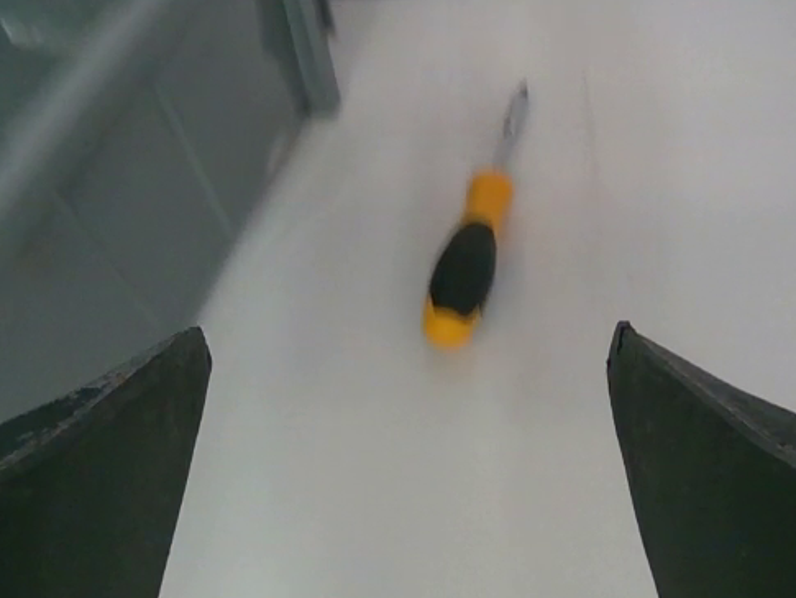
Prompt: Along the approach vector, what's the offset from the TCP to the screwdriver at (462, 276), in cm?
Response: Around 13.5 cm

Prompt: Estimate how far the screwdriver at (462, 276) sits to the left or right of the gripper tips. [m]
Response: 0.026 m right

